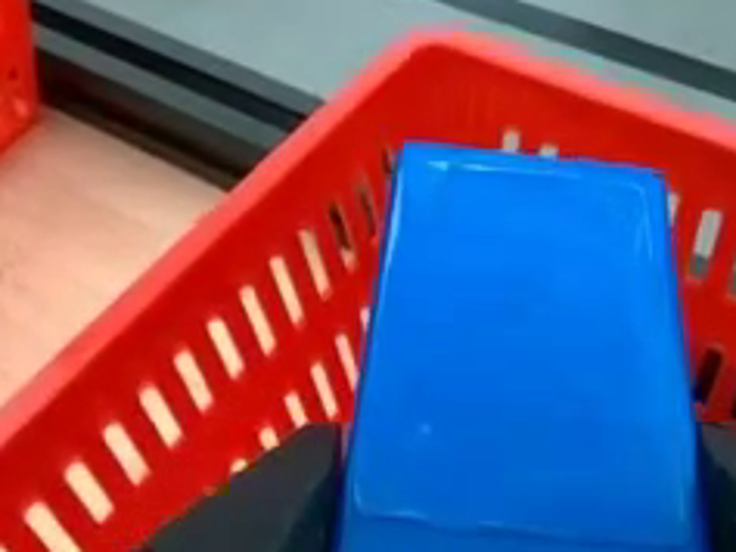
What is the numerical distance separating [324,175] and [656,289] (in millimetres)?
62

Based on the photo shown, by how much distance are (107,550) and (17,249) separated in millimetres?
99

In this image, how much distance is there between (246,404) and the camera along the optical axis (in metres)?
0.153

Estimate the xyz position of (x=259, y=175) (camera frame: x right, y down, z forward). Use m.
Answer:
(-0.015, -0.014, 0.145)

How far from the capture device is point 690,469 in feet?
0.303

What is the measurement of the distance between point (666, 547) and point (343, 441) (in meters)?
0.033

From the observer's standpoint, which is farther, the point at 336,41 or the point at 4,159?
the point at 336,41

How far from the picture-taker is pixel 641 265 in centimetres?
10.7

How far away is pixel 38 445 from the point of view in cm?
12.3

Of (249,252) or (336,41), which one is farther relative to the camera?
(336,41)

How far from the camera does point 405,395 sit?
0.313 feet

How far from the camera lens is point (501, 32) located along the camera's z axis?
65.34 inches

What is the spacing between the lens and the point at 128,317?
5.09 inches

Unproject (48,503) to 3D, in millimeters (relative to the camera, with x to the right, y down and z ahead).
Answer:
(-40, 29, 128)

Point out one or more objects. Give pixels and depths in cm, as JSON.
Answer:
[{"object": "blue block", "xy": [520, 401], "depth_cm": 9.5}]

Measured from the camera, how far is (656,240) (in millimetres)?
109

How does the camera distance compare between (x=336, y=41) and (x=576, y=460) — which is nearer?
(x=576, y=460)

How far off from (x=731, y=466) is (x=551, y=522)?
0.017m
